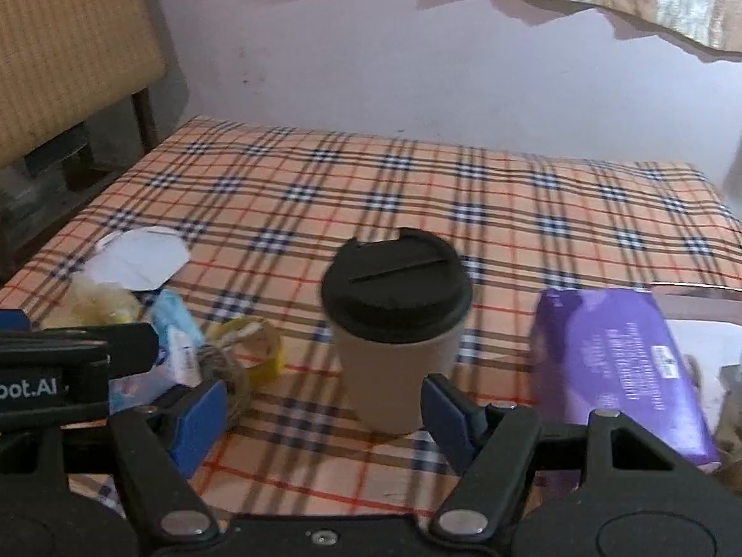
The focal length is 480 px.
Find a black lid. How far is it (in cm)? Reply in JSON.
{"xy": [397, 291], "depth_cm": 23.9}
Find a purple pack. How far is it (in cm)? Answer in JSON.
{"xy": [602, 348], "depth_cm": 25.5}
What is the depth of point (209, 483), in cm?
28.5
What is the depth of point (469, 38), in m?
0.92
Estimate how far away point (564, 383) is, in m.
0.25
